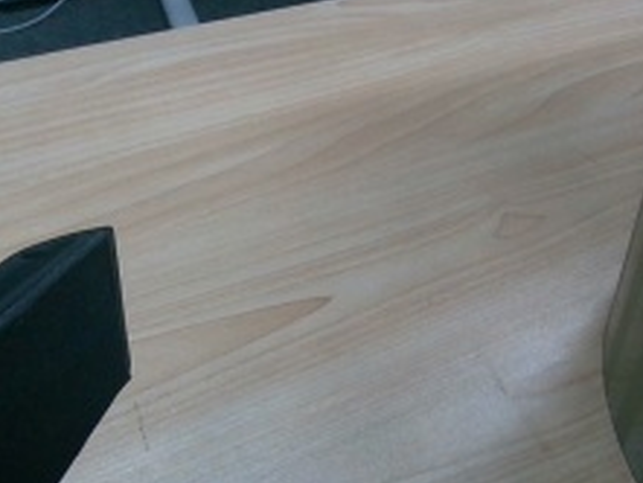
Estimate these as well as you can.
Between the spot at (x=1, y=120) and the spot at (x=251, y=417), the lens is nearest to the spot at (x=251, y=417).
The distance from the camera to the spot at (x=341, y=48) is 311 mm.
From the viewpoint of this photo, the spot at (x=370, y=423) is 171 mm away.
